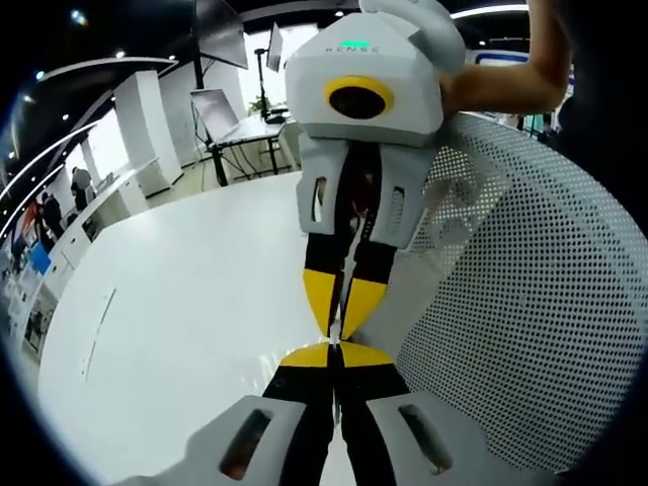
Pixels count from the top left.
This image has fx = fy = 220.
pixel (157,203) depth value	108.8 in
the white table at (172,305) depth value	12.3 in
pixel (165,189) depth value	125.0 in
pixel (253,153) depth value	101.4 in
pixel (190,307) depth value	12.2 in
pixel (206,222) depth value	20.5 in
